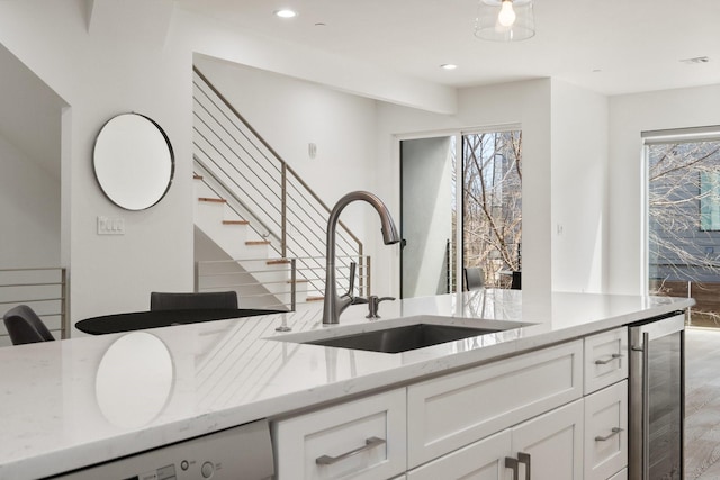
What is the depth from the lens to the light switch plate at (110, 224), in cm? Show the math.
Opposite edges: (96, 225), (124, 225)
Physical size across the line of sight ~ 17.5 cm
Size in pixels = 124 - 96 = 28 px
Focal length ~ 710 px
Depth = focal length * physical size / size in pixels = 710 * 17.5 / 28 = 443.8 cm
